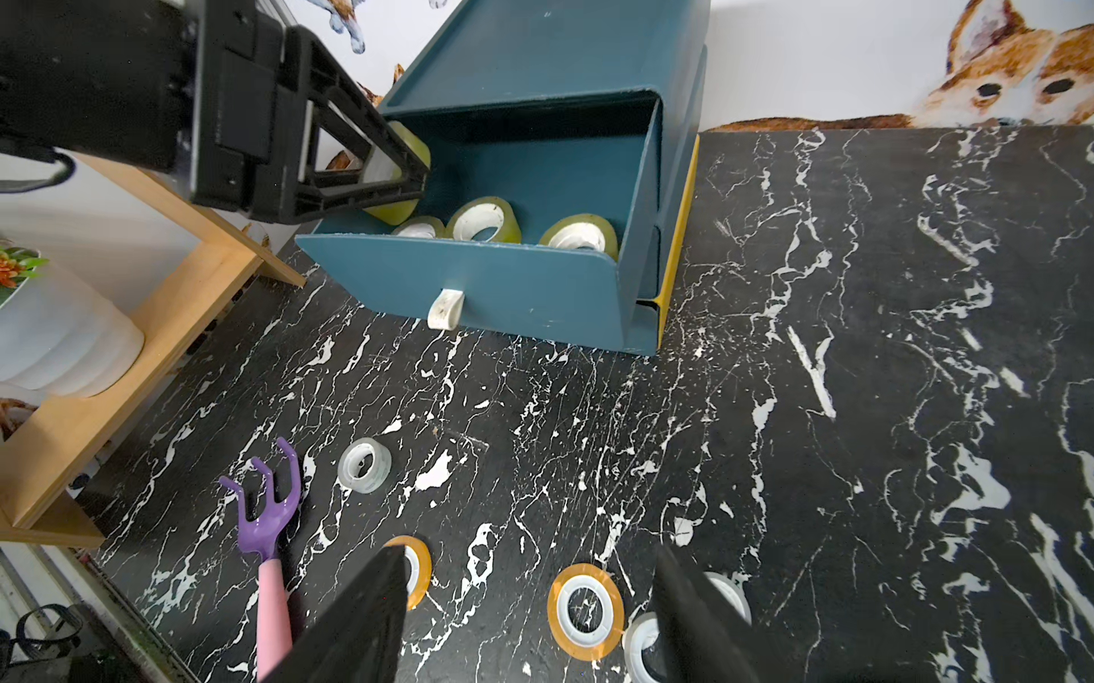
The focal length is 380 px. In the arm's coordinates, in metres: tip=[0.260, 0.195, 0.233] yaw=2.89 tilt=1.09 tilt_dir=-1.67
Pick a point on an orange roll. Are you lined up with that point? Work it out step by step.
Orange roll: at (585, 610)
Going straight down, the gripper lands at: (618, 607)
Error right in the picture ≈ -0.024 m
Error up in the picture ≈ -0.001 m
Picture right, in the arm's axes = (cos(yaw), sin(yaw)) = (cos(2.89), sin(2.89)) = (-0.969, 0.249)
Picture up, in the arm's axes = (-sin(yaw), cos(yaw)) = (-0.249, -0.969)
Move = error right · picture right + error up · picture up = -0.024 · (-0.969, 0.249) + (-0.001) · (-0.249, -0.969) = (0.024, -0.005) m
New position = tip + move = (0.260, 0.195) + (0.024, -0.005) = (0.284, 0.190) m
Length of the move = √(0.024² + (-0.005)²) = 0.025 m
Lined up (within 0.02 m)? 0.025 ≥ 0.02, so no
